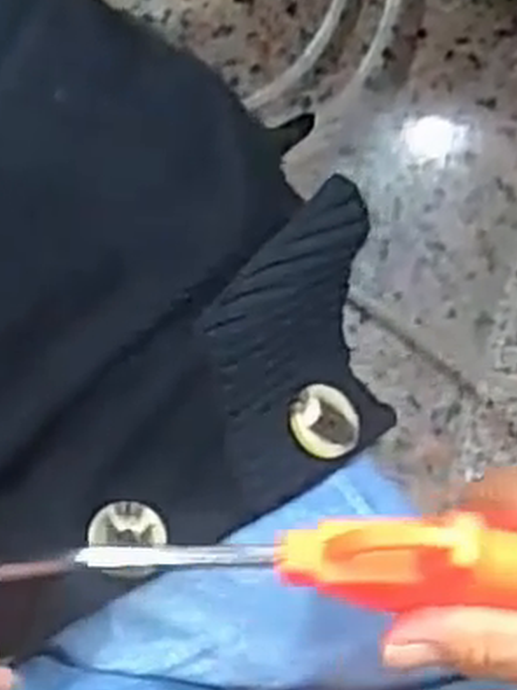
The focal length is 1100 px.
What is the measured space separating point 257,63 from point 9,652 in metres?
0.472

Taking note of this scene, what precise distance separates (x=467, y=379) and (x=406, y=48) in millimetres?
219

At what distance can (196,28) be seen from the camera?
735 millimetres

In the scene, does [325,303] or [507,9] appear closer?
[325,303]

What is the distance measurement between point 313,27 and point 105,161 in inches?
16.72

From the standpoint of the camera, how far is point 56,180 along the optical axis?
13.37 inches

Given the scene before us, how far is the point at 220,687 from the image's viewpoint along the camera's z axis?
0.382 meters

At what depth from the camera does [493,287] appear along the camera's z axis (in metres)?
0.755

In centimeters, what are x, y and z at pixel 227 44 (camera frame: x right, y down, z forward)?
(-2.2, -19.4, 73.7)

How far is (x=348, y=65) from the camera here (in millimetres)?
742

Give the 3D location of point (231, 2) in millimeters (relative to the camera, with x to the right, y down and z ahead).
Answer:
(-20, -219, 735)

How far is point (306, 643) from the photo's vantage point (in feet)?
1.237

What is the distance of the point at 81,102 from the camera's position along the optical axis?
1.140 feet

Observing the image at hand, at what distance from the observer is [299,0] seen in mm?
739

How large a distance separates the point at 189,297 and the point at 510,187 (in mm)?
432

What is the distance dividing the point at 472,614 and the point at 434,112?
19.98 inches

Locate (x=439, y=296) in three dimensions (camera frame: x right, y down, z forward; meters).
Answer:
(0.118, -0.031, 0.754)

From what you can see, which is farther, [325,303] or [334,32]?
[334,32]

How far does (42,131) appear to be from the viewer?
13.28 inches

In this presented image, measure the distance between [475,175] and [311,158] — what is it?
0.350 feet
